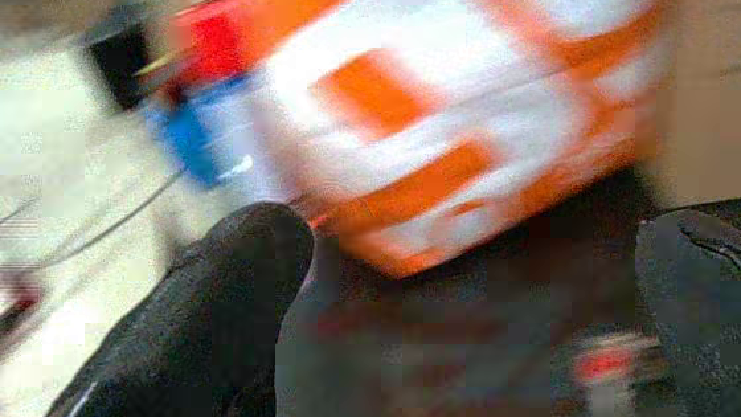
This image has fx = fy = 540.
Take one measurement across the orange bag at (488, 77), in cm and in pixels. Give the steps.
Physical size ≈ 29.8 cm
Edges: (266, 77), (663, 77)
Size in pixels = 663 − 266 = 397 px
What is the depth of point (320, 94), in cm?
34.3
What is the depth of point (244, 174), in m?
0.517
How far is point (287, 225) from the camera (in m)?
0.094
